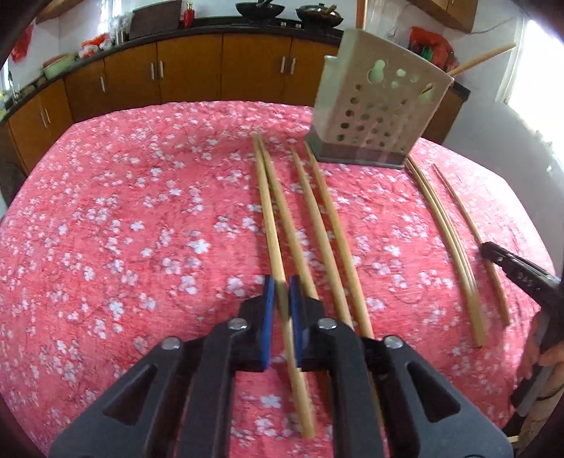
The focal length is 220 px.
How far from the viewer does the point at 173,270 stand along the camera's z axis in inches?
4.91

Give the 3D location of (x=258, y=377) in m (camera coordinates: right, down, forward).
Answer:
(-0.012, 0.079, 0.096)

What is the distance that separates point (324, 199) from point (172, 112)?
0.827 ft

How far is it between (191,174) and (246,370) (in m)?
0.167

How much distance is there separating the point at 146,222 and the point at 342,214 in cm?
15.7

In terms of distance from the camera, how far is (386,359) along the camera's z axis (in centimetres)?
5.8

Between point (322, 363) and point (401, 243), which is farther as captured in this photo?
point (401, 243)

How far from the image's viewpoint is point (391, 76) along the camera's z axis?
139 mm

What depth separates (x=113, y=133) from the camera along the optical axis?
8.35 inches

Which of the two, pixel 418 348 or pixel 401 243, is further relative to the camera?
pixel 401 243

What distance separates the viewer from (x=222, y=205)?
0.534 feet

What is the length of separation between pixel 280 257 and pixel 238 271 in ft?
0.094

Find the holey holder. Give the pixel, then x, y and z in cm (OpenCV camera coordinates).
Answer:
[377, 106], at (9.3, -11.9, 16.9)

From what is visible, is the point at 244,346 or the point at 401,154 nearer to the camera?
the point at 244,346

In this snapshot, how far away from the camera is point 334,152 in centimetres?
21.4

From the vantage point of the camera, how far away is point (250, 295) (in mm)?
124

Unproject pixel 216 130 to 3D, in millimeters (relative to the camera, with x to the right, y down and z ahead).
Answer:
(-77, -119, 231)

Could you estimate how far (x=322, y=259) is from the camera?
0.483 feet
